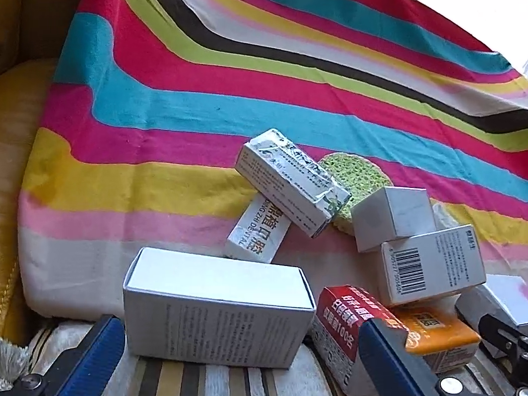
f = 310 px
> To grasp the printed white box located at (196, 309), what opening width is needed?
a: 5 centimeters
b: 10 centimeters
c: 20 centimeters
a: 5 centimeters
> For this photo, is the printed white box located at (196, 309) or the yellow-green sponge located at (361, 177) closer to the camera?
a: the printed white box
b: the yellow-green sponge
a: the printed white box
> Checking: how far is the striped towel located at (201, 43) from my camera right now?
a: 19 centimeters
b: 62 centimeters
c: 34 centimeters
c: 34 centimeters
